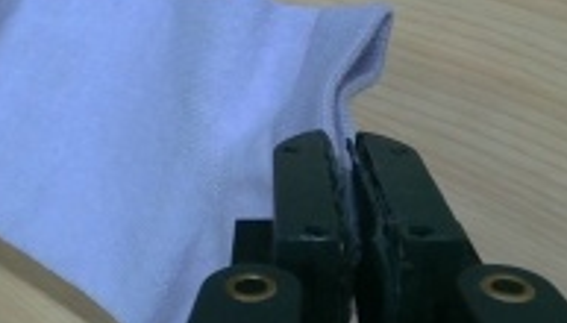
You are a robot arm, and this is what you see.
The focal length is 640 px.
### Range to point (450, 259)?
3.0 inches

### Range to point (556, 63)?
7.6 inches

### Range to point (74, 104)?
6.6 inches

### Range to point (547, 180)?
6.9 inches

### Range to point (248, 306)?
2.6 inches

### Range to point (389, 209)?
3.3 inches

